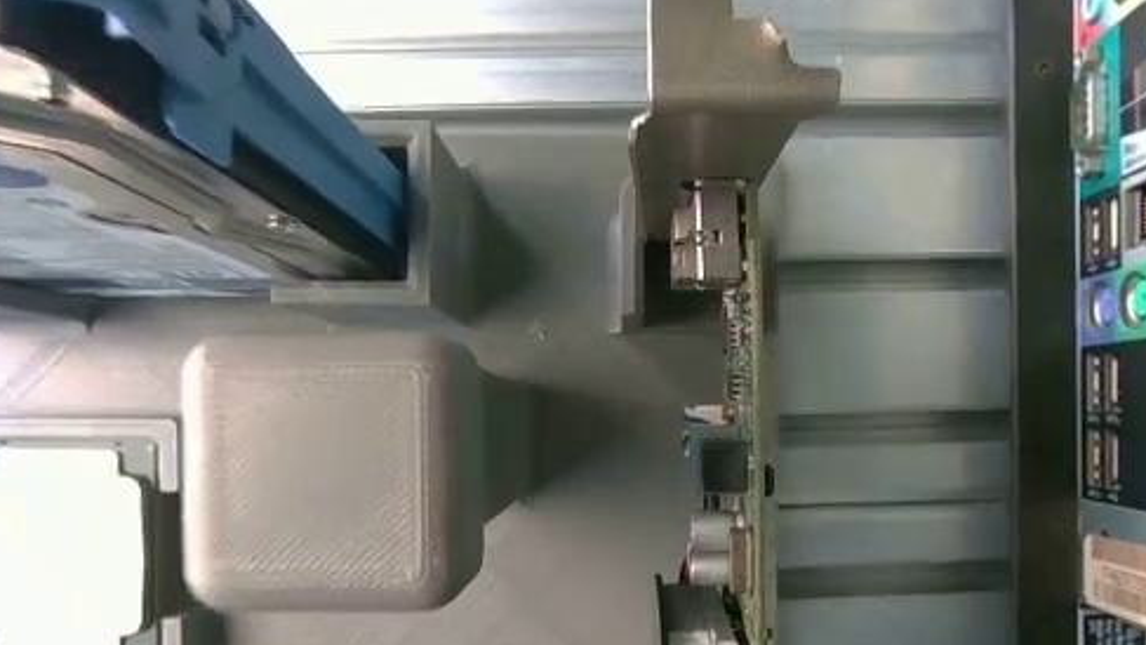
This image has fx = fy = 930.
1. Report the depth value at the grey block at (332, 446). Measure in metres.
roughly 0.094 metres
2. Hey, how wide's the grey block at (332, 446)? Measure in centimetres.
roughly 3.0 centimetres
